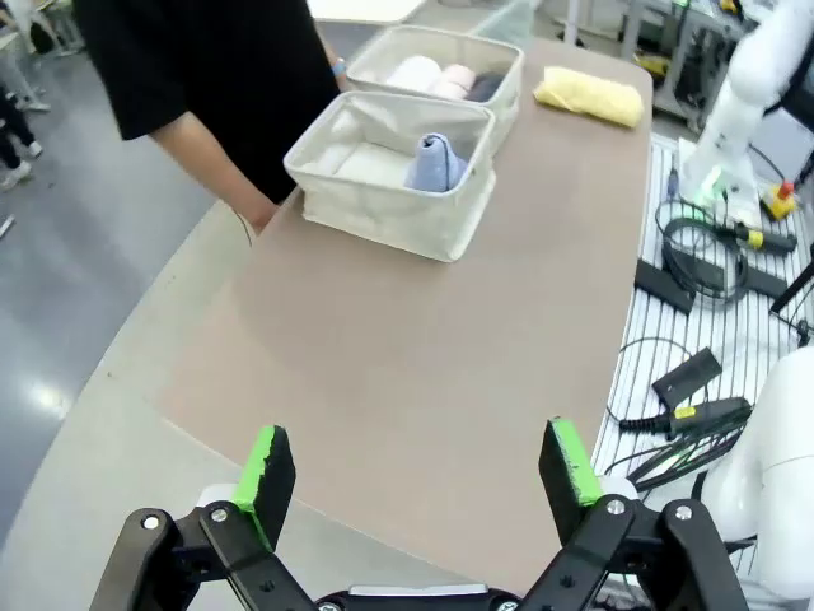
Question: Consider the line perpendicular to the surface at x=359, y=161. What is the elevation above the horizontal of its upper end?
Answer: 89 degrees.

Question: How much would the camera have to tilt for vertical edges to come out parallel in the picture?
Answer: 60 degrees.

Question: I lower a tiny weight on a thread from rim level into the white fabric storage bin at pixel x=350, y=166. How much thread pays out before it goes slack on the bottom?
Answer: 12.7 centimetres.

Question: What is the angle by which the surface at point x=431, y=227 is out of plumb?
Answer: 2 degrees.

